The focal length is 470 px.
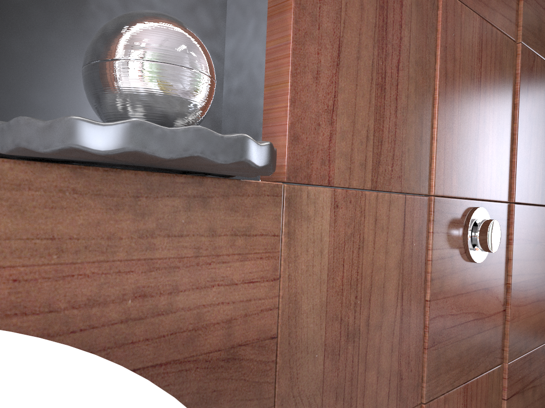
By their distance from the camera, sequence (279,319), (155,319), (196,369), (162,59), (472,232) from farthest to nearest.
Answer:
(472,232) > (279,319) > (196,369) > (155,319) > (162,59)

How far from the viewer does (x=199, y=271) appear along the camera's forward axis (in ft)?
1.40

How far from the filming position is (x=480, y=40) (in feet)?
2.68

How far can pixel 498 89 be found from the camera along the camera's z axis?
88 cm

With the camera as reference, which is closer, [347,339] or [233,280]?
[233,280]

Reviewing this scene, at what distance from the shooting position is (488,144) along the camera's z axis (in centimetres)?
85

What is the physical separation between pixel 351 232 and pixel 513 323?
1.87ft

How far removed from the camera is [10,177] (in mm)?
319

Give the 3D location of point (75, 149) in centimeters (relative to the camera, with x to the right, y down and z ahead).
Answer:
(-12, -3, 28)

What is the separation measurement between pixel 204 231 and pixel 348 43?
11.9 inches

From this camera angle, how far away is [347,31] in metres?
0.57

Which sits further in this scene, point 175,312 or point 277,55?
point 277,55

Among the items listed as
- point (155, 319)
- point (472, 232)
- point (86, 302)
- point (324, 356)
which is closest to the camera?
point (86, 302)

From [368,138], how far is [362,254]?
0.15 metres

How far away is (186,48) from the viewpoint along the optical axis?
1.12ft

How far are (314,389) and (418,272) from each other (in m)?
0.26

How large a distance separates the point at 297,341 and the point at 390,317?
0.62 ft

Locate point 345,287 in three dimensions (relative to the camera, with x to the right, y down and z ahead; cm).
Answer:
(9, 10, 58)

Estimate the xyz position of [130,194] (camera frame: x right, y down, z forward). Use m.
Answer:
(-0.11, -0.01, 0.38)

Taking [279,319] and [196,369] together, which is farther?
[279,319]

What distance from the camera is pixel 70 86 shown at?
1.50 feet

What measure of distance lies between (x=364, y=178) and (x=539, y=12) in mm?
710

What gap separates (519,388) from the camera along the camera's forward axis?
3.21 feet
